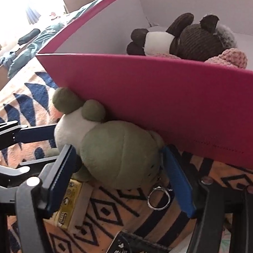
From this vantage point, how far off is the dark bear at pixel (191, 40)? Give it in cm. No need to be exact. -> Approximately 14 centimetres.
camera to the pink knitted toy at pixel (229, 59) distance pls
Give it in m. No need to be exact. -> That's 0.11 metres.
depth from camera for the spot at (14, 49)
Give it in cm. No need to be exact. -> Around 165 centimetres.
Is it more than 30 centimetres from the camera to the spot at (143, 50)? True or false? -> false
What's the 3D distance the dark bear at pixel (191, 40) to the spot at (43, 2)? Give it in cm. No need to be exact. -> Best guess: 259 centimetres.
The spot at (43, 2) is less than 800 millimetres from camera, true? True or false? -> false
